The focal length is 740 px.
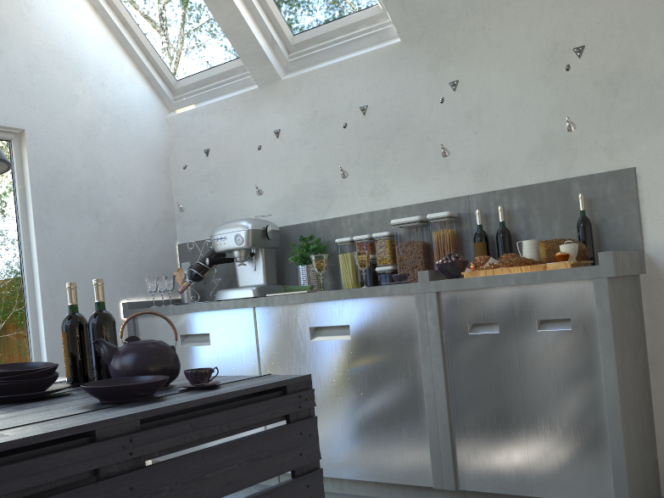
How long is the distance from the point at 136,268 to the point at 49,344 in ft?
2.80

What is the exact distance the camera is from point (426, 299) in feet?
11.4

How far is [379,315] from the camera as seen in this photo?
3.62 meters

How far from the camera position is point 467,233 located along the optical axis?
156 inches

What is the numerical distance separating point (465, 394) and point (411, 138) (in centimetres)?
146

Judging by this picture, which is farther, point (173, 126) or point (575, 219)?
point (173, 126)

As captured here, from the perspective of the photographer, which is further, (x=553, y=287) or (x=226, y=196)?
(x=226, y=196)

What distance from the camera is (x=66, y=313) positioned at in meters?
4.18

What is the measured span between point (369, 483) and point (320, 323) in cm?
84

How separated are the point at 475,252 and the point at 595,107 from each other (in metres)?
0.85

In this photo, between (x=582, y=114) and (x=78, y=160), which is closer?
(x=582, y=114)

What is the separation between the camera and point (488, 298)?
334 cm

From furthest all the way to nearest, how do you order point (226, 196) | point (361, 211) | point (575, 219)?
1. point (226, 196)
2. point (361, 211)
3. point (575, 219)

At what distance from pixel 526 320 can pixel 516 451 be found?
1.87 feet

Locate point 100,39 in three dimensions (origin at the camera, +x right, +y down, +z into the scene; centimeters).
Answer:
(-146, -134, 470)

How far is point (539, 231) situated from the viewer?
377 centimetres

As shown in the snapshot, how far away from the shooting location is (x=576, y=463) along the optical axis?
10.3ft

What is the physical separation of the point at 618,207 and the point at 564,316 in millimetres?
712

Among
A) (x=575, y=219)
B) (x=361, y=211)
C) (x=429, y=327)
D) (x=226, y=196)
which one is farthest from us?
(x=226, y=196)

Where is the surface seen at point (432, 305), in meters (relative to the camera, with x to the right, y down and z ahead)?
(0.45, 0.26, 3.45)

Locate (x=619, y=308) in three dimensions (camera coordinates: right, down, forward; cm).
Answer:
(115, 25, 317)

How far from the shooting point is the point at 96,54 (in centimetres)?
465

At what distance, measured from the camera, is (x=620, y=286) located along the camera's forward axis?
10.6 ft
